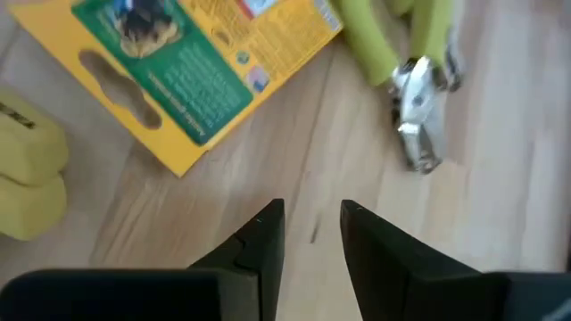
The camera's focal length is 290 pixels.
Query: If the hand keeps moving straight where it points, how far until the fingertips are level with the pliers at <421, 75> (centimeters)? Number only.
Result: 7.8
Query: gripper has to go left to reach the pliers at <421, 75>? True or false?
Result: False
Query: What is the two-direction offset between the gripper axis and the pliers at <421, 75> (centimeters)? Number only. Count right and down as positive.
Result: (6.7, -4.4)
